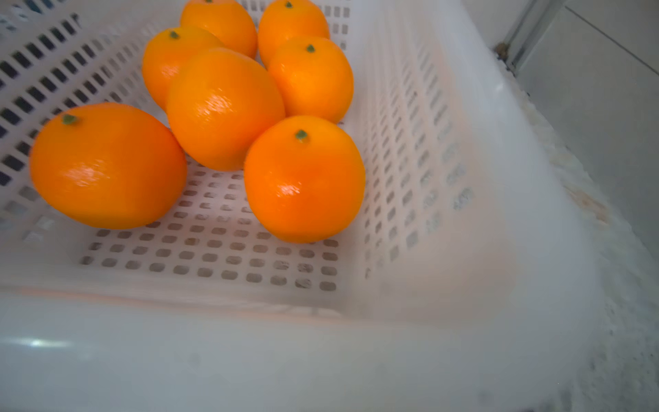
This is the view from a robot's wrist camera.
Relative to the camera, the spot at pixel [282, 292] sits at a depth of 0.15 m.
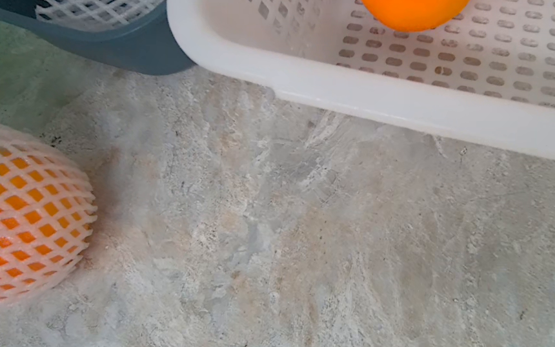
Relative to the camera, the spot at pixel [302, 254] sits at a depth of 0.26 m.
